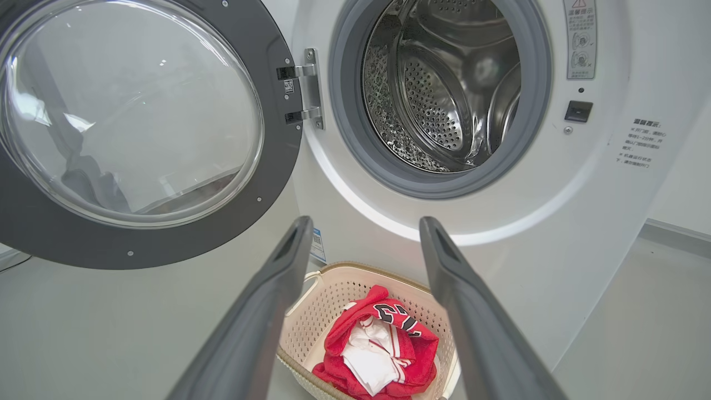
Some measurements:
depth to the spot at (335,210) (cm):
57
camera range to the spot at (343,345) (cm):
43
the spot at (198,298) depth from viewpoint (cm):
68
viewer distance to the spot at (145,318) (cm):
64
